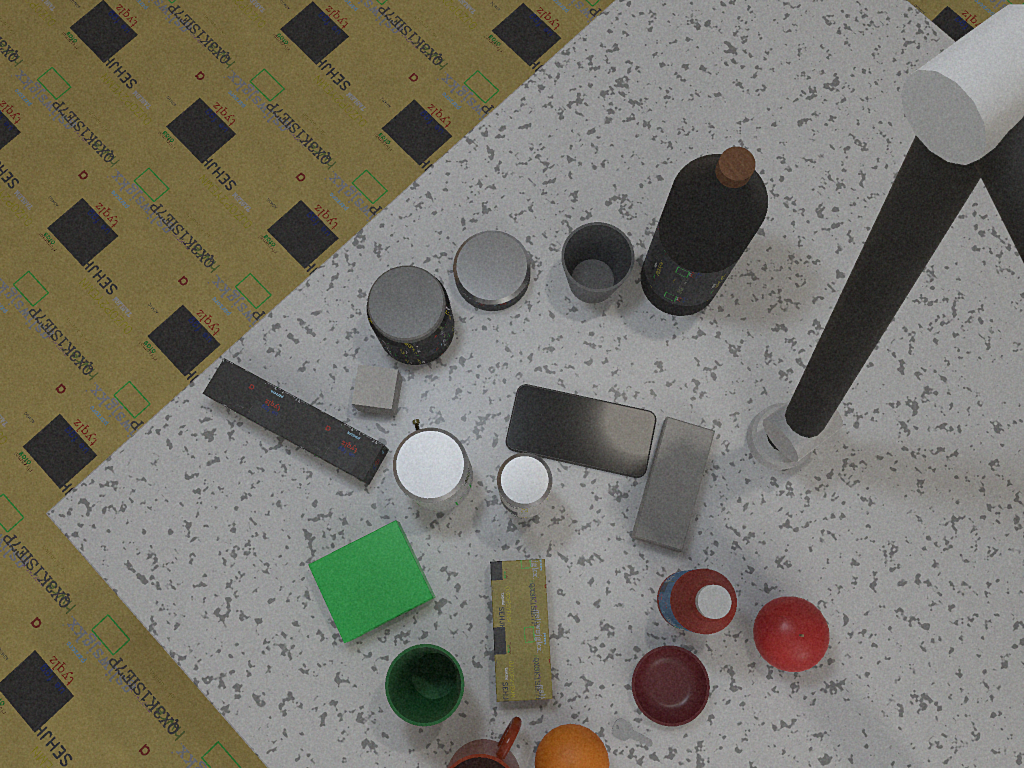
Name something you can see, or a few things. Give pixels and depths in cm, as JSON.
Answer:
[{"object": "block", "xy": [673, 484], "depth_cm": 106.2}]

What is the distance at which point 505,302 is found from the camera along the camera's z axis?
1.103m

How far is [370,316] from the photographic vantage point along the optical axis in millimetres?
1024

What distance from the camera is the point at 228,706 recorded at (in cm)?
105.0

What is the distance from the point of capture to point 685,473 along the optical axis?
3.491ft

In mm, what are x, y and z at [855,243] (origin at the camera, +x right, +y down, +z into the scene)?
(388, -159, 1144)

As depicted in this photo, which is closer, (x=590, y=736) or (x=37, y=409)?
(x=590, y=736)

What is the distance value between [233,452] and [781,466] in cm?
58.7

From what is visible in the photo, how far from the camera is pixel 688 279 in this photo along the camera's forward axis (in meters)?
1.002

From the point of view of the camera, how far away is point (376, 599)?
1036 millimetres

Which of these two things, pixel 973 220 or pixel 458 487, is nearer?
pixel 458 487

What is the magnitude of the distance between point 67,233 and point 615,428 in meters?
1.281

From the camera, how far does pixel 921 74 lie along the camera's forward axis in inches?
18.67

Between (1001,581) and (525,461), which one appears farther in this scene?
(1001,581)

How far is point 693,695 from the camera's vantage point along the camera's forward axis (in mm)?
1040

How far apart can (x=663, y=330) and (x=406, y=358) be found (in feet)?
0.938

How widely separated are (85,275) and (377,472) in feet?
3.468

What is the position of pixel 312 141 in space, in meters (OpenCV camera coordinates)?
(-0.380, -0.461, 1.929)
